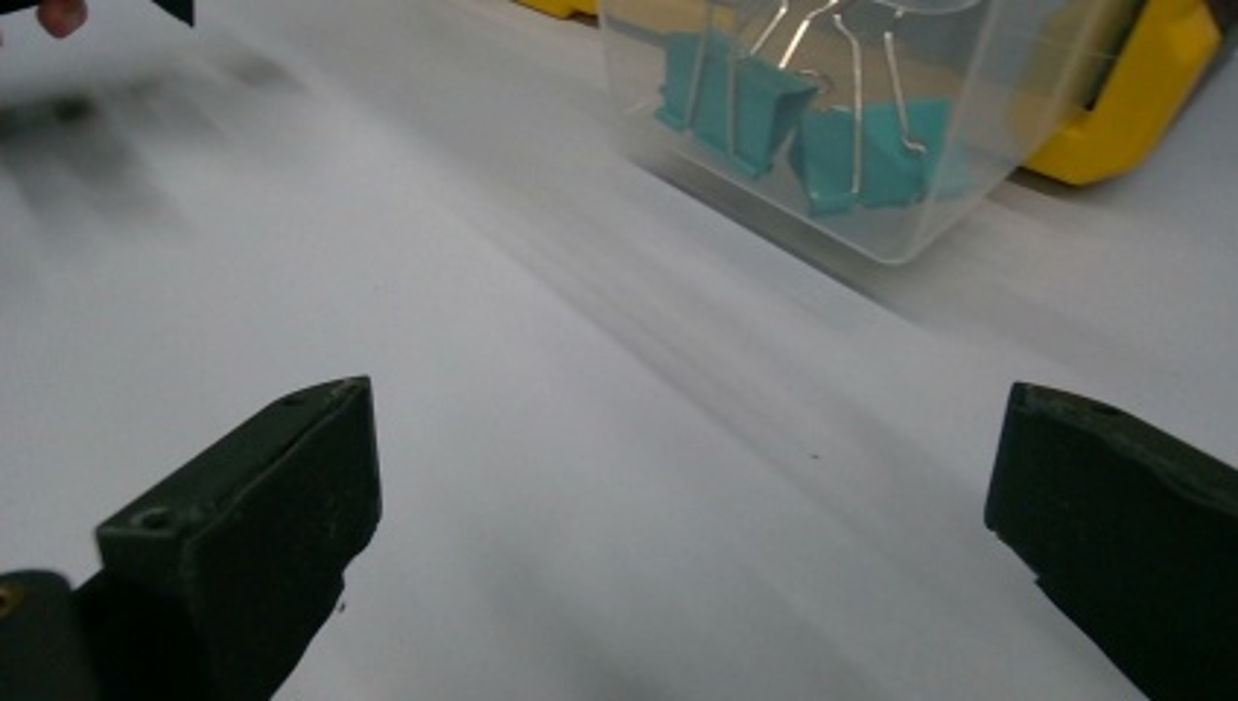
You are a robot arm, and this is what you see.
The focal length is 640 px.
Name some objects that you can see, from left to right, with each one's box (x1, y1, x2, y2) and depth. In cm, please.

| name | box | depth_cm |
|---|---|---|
| teal binder clip | [654, 0, 818, 178] | 19.0 |
| teal binder clip | [788, 6, 969, 216] | 16.2 |
| yellow plastic object | [1025, 0, 1223, 184] | 16.4 |

